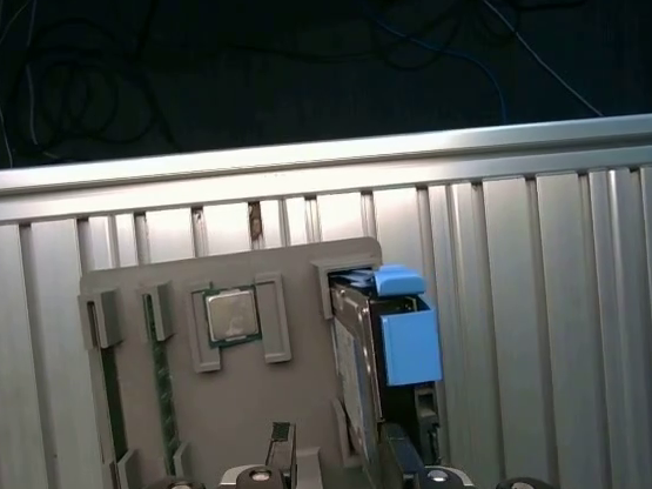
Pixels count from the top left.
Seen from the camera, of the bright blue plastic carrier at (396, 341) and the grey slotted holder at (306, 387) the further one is the grey slotted holder.
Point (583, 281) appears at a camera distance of 344 mm.
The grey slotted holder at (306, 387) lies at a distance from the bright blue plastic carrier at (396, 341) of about 166 mm.
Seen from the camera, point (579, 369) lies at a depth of 342 mm.
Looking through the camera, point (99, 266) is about 319 mm away.
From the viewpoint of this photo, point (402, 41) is 1202 mm away.
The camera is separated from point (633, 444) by 344 mm.
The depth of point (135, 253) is 320 mm.
